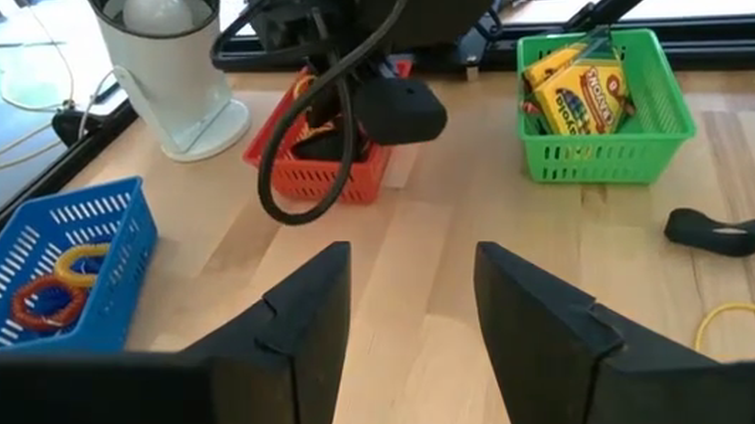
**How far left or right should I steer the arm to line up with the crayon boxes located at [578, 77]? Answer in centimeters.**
right 15.7cm

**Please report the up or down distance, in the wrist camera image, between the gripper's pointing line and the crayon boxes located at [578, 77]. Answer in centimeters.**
up 1.0cm

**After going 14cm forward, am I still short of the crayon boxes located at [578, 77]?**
yes

